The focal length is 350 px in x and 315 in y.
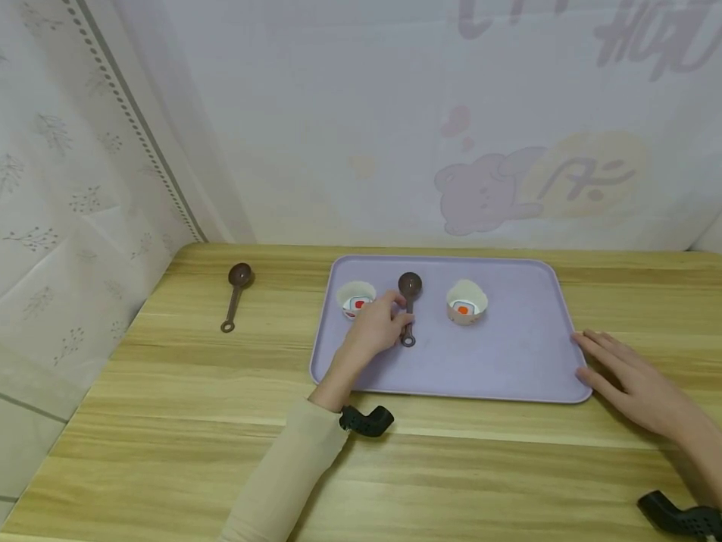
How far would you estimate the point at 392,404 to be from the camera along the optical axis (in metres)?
0.467

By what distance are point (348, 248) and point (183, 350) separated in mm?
325

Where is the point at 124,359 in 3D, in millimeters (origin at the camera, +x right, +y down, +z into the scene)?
(-355, 148, 543)

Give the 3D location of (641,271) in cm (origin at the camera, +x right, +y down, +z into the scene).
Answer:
(47.2, 0.2, 58.1)

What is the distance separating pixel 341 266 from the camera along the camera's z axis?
0.621 metres

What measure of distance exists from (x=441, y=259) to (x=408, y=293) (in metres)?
0.101

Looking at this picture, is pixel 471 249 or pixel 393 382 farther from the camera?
pixel 471 249

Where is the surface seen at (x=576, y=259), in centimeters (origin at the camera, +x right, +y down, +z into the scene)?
(37.6, -2.1, 60.5)

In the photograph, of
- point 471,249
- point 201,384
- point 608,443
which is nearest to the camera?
point 608,443

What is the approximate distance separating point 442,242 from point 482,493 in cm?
39.6

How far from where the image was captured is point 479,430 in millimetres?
434

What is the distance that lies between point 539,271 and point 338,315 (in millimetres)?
346

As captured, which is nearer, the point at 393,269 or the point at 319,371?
the point at 319,371

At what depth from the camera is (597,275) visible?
585mm

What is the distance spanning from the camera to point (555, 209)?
56.7 centimetres

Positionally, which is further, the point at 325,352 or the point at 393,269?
the point at 393,269

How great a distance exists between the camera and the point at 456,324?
537mm

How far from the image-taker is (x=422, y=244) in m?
0.616

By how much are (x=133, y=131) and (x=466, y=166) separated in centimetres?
46.5

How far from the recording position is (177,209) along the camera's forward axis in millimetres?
624

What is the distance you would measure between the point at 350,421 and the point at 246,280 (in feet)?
1.092

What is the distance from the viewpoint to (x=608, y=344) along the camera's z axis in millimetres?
483

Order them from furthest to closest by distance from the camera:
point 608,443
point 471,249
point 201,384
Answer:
point 471,249 → point 201,384 → point 608,443
